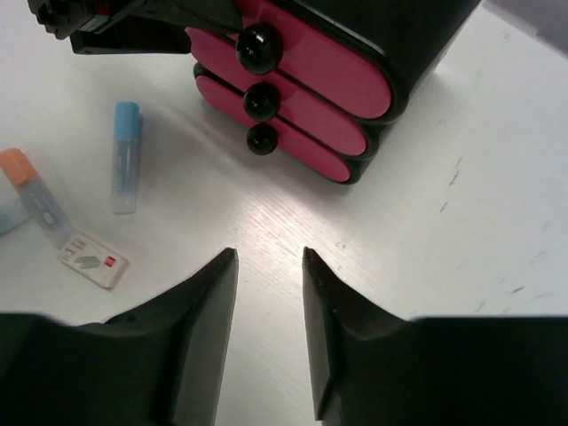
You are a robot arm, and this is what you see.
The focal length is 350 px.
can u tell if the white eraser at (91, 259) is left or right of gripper Left.
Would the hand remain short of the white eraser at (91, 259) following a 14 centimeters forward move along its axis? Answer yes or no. No.
